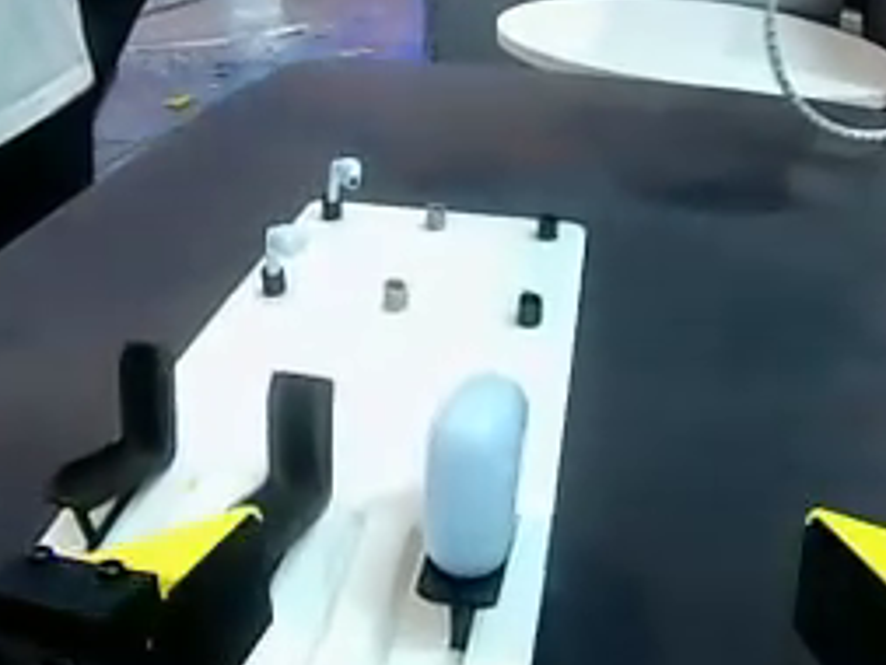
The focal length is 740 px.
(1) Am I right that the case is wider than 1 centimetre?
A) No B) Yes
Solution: B
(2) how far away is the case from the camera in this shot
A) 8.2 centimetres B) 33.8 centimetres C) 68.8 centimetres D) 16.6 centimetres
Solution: D
